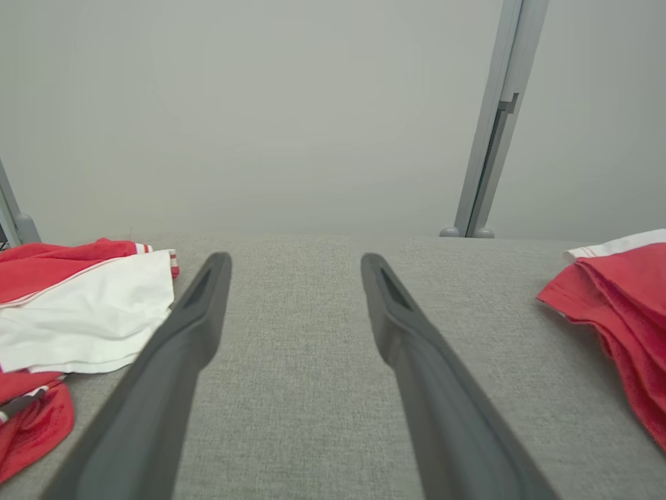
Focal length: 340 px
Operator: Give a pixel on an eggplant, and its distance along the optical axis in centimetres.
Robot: This photo doesn't show any eggplant.
Operator: Where in the image can you see any garment?
Robot: (647,326)
